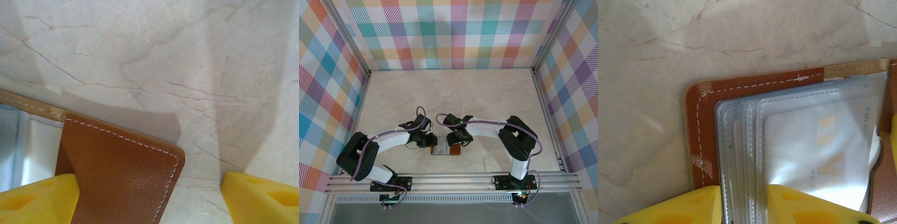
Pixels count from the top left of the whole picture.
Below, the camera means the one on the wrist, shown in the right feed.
Report the point-to-point distance between pixel (678, 64) and the open reddish-brown stitched-leather card holder @ (695, 142).
Options: 0.1in | 0.5in | 1.1in | 0.2in
=> 1.1in
Please report the distance between the lens and pixel (765, 51).
Options: 1.8in | 3.5in
=> 3.5in
what depth is the open reddish-brown stitched-leather card holder @ (695, 142) at
Options: 1.6in | 3.3in | 0.8in
=> 3.3in
Tell me which of the pale rectangular credit card @ (818, 148) and pixel (678, 64) is more distant from the lens.
Options: pixel (678, 64) | the pale rectangular credit card @ (818, 148)
=> the pale rectangular credit card @ (818, 148)
